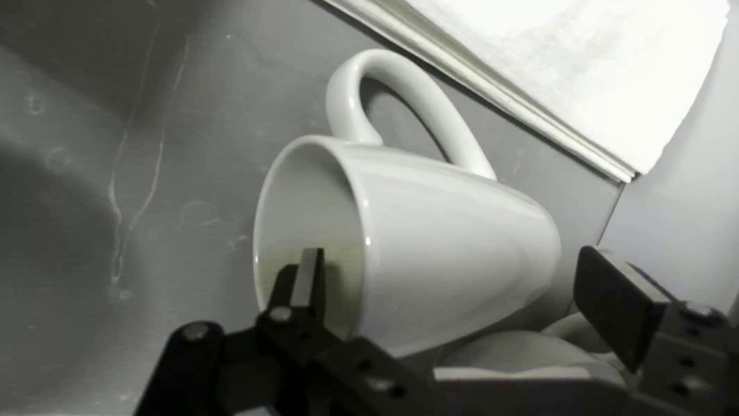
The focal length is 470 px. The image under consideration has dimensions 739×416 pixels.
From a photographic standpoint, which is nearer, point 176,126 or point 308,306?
point 308,306

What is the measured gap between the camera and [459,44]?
171 millimetres

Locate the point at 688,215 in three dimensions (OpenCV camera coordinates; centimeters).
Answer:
(15.1, 0.4, 23.0)

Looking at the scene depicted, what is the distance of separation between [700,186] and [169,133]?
0.768 feet

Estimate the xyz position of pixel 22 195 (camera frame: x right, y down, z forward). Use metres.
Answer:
(-0.107, -0.004, 0.142)

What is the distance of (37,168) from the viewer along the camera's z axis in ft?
0.467

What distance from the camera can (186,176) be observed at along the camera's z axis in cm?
16.2

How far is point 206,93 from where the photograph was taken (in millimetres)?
157

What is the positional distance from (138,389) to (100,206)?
0.238 ft

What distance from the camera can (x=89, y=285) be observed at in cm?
15.8

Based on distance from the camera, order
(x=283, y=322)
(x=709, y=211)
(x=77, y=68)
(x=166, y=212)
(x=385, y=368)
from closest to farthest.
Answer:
(x=385, y=368), (x=283, y=322), (x=77, y=68), (x=166, y=212), (x=709, y=211)

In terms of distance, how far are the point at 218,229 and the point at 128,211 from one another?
1.21 inches

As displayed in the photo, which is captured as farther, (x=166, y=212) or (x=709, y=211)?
(x=709, y=211)

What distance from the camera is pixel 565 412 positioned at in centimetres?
8.2

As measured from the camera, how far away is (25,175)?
0.464 feet

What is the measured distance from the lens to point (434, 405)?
0.260 feet

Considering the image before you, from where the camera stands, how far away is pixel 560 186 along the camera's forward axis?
0.238 metres

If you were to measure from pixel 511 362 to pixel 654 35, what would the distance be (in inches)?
6.08

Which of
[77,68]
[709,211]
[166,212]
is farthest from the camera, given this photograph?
[709,211]

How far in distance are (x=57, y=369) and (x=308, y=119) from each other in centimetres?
12.4

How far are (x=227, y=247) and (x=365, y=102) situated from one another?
76mm

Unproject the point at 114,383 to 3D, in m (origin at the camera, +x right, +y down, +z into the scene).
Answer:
(-0.094, 0.065, 0.172)

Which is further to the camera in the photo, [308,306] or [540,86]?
[540,86]
